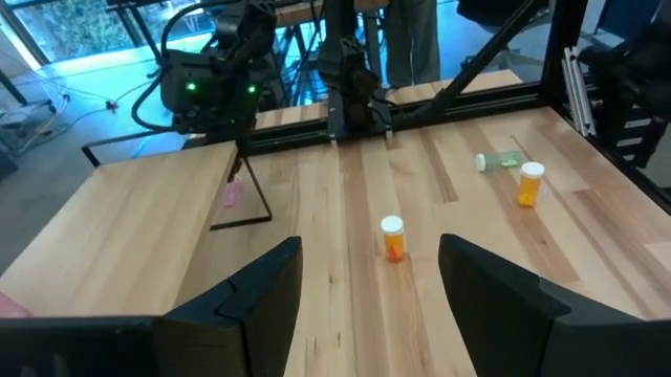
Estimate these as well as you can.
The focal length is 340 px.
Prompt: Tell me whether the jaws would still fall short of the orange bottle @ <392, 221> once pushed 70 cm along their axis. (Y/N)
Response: N.

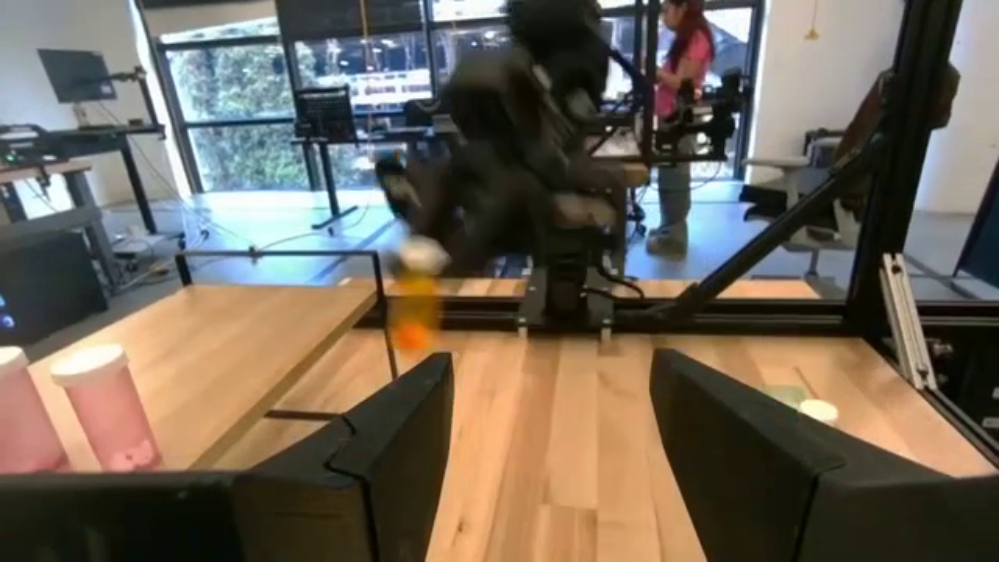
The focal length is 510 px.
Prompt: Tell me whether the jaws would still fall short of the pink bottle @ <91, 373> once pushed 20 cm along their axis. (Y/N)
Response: N.

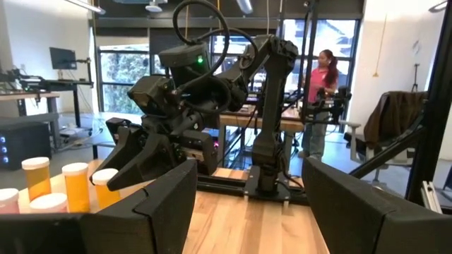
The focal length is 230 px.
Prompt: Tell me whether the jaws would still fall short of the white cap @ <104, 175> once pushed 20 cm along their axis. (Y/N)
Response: N.

